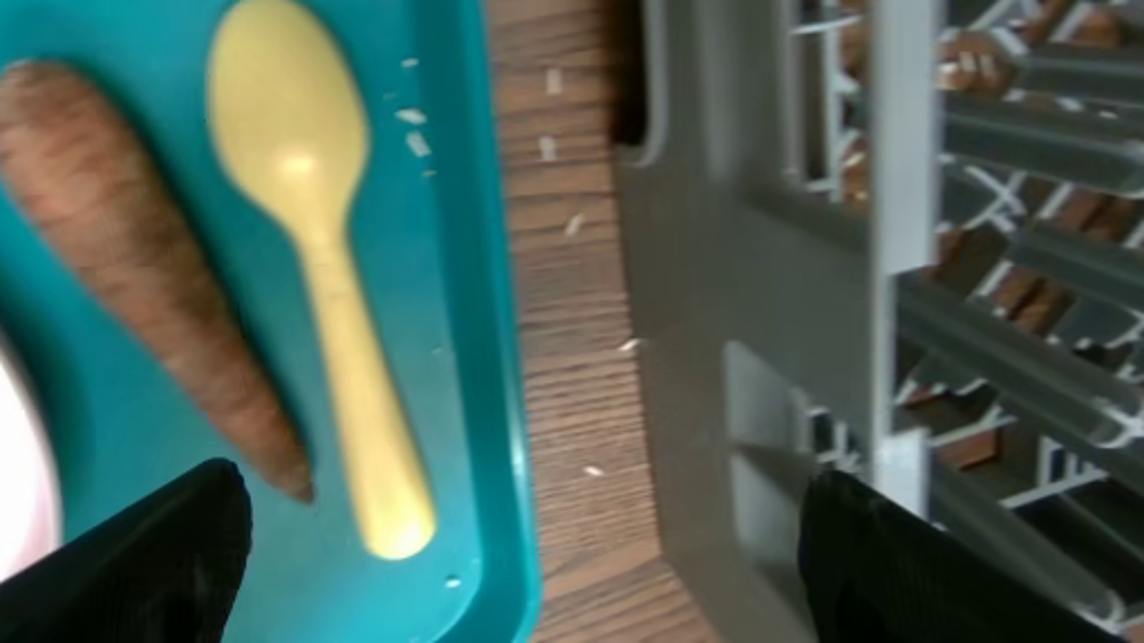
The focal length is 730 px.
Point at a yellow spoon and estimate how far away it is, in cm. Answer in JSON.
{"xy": [285, 101], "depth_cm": 16.7}
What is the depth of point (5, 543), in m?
0.189
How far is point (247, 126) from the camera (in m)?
0.167
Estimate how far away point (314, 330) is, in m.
0.193
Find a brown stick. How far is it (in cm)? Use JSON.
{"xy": [81, 175], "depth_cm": 14.8}
